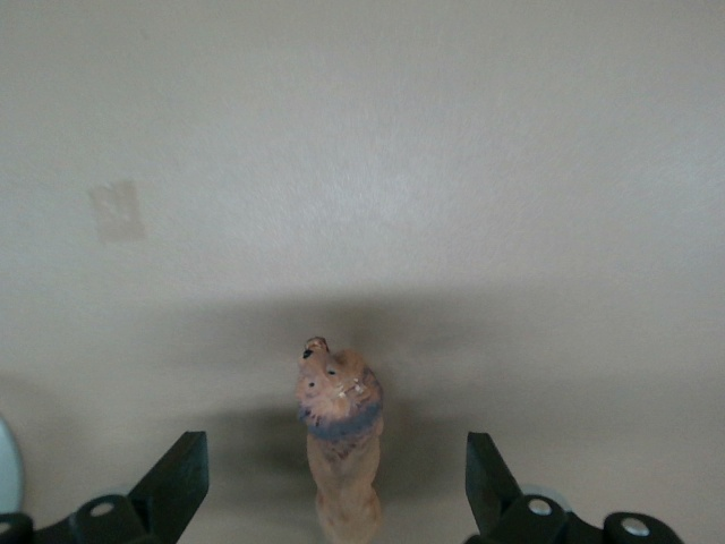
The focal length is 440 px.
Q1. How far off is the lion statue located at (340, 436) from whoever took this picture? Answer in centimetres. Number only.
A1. 16.1

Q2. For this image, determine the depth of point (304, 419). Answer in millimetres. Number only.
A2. 162

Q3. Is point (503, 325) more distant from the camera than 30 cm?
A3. No.

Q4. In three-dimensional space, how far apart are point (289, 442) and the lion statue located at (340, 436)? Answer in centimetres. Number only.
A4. 7.2

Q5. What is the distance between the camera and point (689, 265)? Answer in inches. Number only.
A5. 8.8

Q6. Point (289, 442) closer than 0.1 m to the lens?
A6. No.

